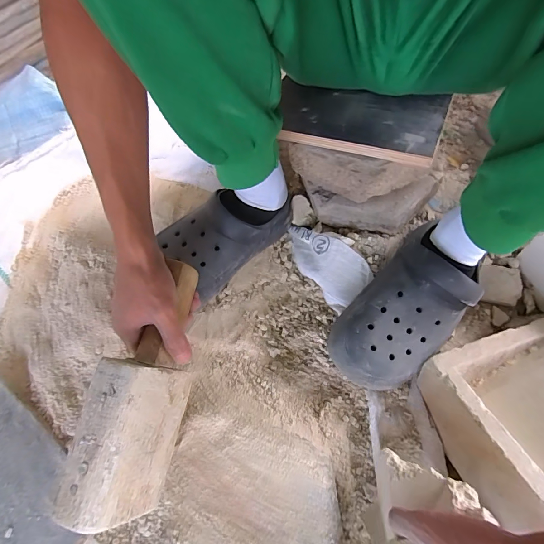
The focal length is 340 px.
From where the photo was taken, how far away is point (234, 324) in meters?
0.471

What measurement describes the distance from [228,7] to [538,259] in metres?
0.470

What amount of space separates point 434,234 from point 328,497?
0.320 metres

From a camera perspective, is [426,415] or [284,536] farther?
[426,415]

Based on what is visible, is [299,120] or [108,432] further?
[299,120]

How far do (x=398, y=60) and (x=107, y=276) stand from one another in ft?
1.438

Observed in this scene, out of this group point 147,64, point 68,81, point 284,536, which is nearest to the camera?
point 147,64

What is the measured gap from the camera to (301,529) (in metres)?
0.355

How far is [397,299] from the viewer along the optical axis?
1.326 ft

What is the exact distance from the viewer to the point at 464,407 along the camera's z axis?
35.3 centimetres

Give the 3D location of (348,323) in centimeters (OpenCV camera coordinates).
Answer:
(9.3, 6.3, 41.4)

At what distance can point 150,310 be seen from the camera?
1.089ft

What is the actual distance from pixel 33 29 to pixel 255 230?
64.8 cm

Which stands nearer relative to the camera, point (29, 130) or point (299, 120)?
point (299, 120)

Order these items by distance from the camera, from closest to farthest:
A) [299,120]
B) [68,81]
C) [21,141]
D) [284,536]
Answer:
[68,81]
[284,536]
[299,120]
[21,141]

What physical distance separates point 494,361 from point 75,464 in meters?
0.458

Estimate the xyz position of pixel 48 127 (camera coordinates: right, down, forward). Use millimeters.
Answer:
(-422, -271, 644)

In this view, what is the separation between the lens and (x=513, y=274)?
1.561 feet

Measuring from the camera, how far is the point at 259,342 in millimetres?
469

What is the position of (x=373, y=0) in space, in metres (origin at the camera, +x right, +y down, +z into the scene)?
(0.090, -0.241, 0.303)

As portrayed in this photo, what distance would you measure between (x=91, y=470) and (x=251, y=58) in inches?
14.09

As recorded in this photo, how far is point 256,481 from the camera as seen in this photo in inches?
14.81

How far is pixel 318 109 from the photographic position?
0.462m
